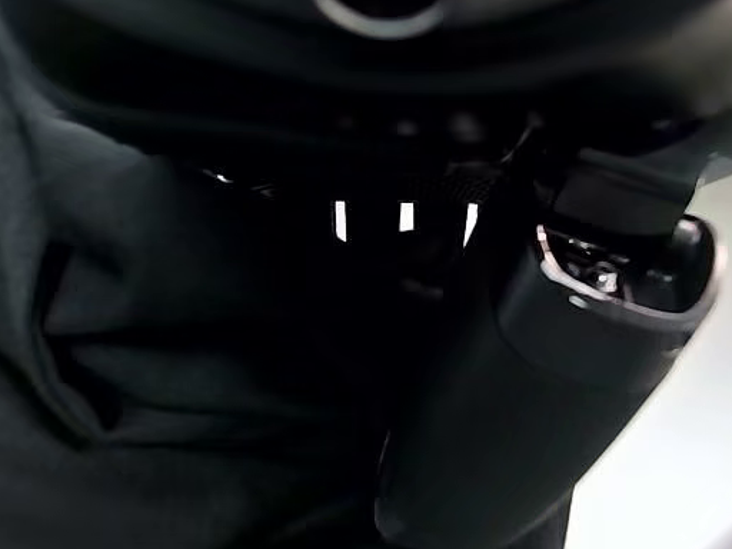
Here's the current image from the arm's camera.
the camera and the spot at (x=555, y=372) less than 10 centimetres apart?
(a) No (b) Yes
(b)

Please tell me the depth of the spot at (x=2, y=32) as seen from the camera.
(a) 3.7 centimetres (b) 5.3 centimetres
(b)

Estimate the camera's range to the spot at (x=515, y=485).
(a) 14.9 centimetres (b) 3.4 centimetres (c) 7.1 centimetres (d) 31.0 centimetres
(c)

